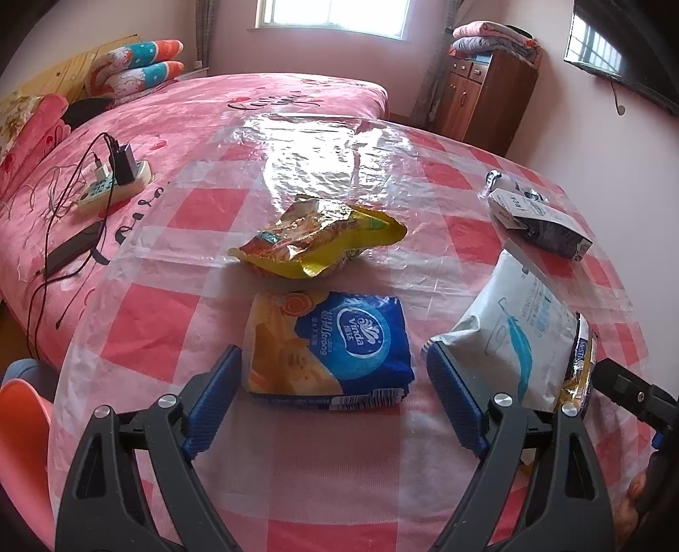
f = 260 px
[request] Are the camera and the blue tissue pack at [329, 346] more than 40 millimeters apart? Return a boolean.
[reply] True
[request] Are the camera and the surface at [354, 285] more than 400 millimeters apart? Return a boolean.
[reply] False
[request] Are the camera and the surface at [513, 168] more than 200 millimeters apart? Return a boolean.
[reply] True
[request] Are the camera and the surface at [527, 381] more than 50 millimeters apart? Return a boolean.
[reply] True
[request] Are the camera and the surface at [446, 150] more than 770 millimeters apart? Return a boolean.
[reply] False
